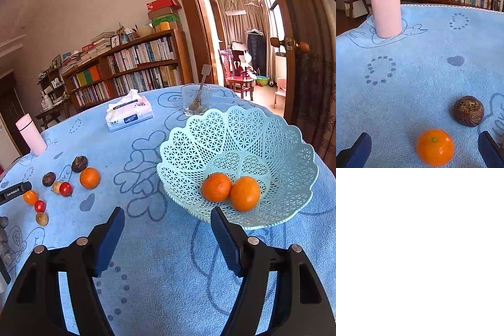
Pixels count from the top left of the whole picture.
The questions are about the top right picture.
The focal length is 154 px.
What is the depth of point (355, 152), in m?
0.083
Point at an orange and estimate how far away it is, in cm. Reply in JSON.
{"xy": [435, 147], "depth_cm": 12.5}
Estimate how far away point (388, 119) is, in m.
0.179
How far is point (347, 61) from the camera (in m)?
0.236
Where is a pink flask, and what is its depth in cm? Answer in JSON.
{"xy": [385, 3], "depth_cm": 27.3}
